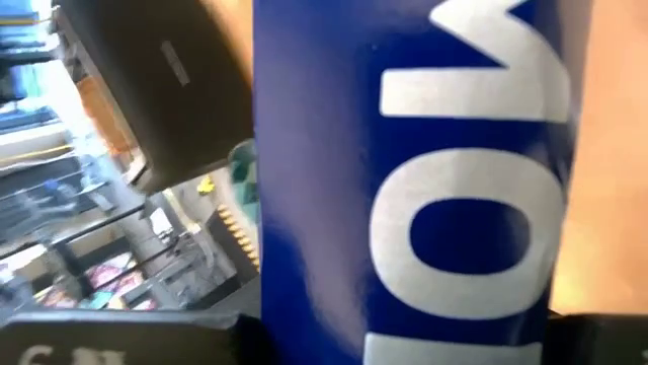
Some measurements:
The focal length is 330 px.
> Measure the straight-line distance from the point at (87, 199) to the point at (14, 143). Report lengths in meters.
0.87
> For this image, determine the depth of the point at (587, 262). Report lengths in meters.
0.28
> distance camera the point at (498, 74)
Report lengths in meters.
0.05
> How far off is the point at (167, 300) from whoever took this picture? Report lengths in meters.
2.82
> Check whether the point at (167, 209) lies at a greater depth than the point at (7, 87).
yep
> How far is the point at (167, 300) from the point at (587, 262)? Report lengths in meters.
3.15
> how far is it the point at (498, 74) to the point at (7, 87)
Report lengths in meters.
2.78
